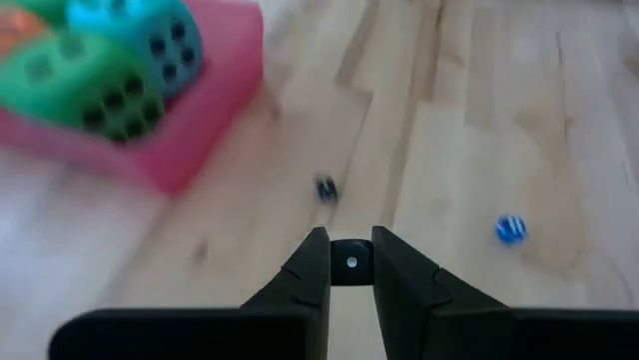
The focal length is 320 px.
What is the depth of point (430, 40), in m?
0.37
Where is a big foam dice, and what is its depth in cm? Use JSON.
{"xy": [76, 84], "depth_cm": 21.6}
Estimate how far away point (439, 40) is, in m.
0.37
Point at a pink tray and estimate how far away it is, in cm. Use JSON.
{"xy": [158, 164], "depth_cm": 22.0}
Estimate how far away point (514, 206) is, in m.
0.25
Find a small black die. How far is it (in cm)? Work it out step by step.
Pixel: (324, 184)
Edge pixels: (323, 176), (329, 201)
Apparent size = √((329 − 323)² + (201 − 176)²) = 26 px
Real size ≈ 1.9 cm
Distance from the camera = focal length × real size ÷ apparent size = 320 × 1.9 ÷ 26 = 23.4 cm
